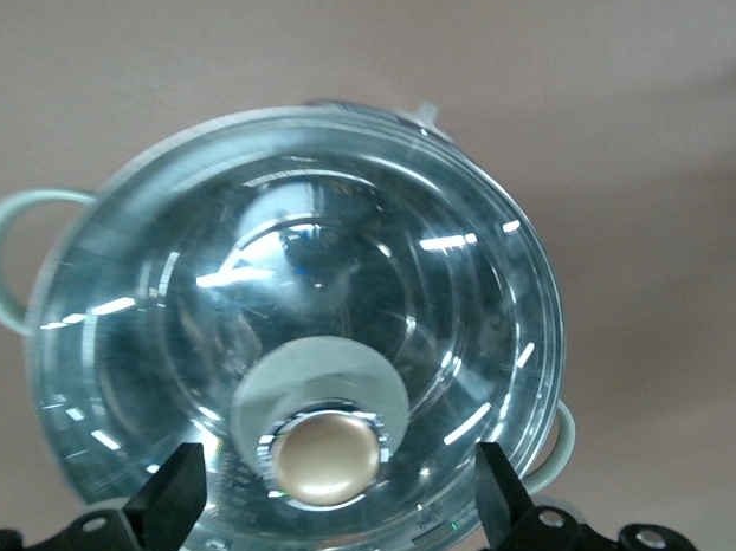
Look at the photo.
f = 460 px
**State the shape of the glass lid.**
The glass lid is round.

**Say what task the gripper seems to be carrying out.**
Handling a pot's lid

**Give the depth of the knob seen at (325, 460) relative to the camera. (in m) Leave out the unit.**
0.162

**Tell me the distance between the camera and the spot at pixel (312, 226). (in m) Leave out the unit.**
0.255

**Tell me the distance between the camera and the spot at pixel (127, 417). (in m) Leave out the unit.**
0.228

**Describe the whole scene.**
A pot with pale green handles and a clear glass lid sits on a plain brownish surface, seen from above. The lid has a shiny knob and reflects many bright lights. Two black gripper fingers reach in from the bottom of the view.

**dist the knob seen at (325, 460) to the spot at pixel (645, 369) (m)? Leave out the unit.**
0.351

